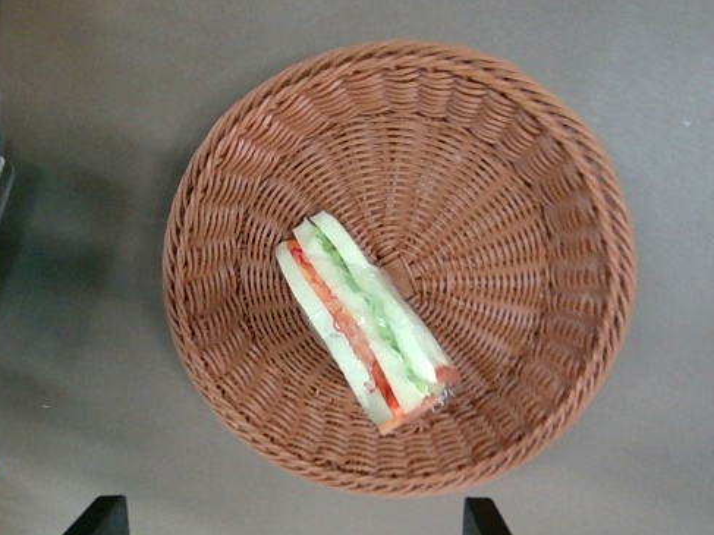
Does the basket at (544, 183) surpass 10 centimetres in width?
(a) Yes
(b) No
a
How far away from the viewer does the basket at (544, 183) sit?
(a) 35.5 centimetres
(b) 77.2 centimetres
a
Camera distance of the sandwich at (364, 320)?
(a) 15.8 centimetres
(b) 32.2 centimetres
b
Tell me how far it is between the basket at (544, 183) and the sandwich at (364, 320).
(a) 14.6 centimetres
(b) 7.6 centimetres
a
